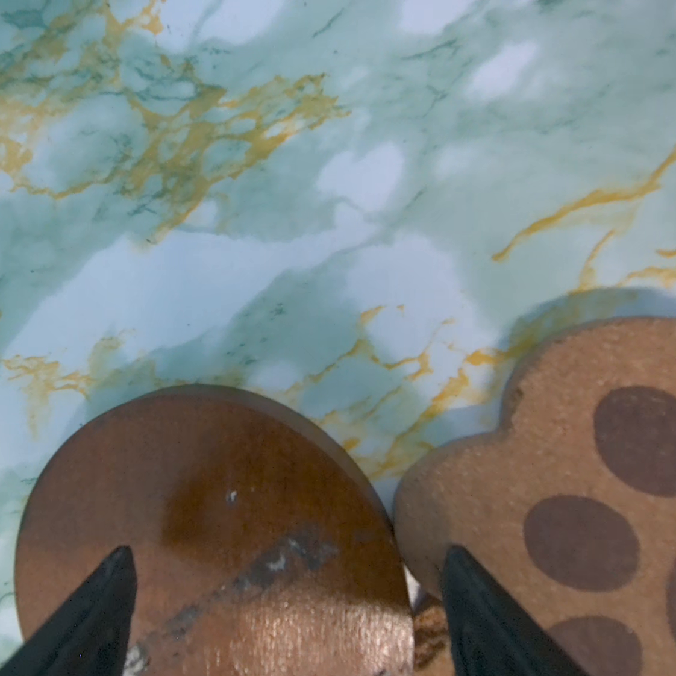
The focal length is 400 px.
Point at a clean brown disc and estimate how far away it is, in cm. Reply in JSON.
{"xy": [201, 475], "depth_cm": 10.4}
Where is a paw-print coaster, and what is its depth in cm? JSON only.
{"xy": [643, 503], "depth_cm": 9.2}
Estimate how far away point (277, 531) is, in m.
0.103
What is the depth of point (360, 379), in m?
0.104
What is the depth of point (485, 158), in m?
0.094
